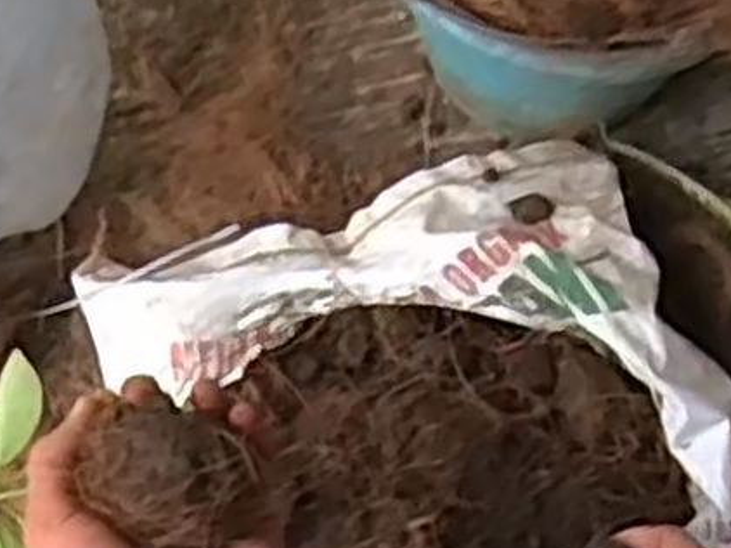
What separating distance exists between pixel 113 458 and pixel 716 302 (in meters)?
0.472

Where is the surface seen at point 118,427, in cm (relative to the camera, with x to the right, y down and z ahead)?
(-8.6, 5.3, 45.2)

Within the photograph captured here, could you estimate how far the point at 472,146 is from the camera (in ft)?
2.889

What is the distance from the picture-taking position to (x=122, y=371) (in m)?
0.762

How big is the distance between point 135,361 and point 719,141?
1.342 ft

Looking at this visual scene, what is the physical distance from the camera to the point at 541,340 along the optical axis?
0.768 metres

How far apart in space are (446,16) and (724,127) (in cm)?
25.3

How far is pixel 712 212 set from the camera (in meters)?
0.816

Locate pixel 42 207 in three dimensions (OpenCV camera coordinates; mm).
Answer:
(-194, -40, 795)

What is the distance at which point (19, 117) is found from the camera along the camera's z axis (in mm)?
742

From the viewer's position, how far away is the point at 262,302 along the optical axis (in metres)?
0.780

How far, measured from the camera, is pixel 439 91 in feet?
2.914

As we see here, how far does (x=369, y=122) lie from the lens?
87.8cm

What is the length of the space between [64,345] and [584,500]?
32.2 centimetres

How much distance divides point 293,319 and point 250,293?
0.030 meters

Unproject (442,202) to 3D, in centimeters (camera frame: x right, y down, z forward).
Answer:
(4.6, -4.3, 79.4)

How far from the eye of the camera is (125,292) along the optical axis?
2.545 ft
